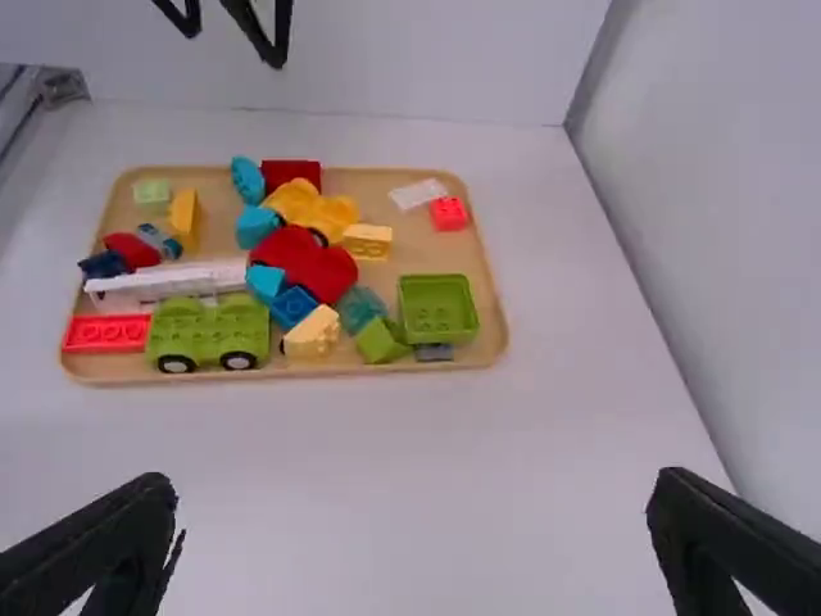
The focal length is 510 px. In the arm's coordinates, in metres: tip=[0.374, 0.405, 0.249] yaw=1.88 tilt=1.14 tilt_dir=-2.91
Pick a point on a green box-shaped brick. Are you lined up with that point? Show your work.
Green box-shaped brick: at (439, 309)
Spot straight below the gripper: below the picture
Error right in the picture: about 0.058 m
Error up in the picture: about 0.249 m
Picture right, in the arm's axes = (cos(yaw), sin(yaw)) = (cos(1.88), sin(1.88)) = (-0.304, 0.953)
Picture up, in the arm's axes = (-sin(yaw), cos(yaw)) = (-0.953, -0.304)
Move = error right * picture right + error up * picture up = 0.058 * (-0.304, 0.953) + 0.249 * (-0.953, -0.304) = (-0.255, -0.020) m
Goal = tip + move = (0.374, 0.405) + (-0.255, -0.020) = (0.119, 0.385) m
Length of the move = sqrt((-0.255)^2 + (-0.020)^2) = 0.256 m
Lined up (within 0.02 m)? 0.256 >= 0.02, so no
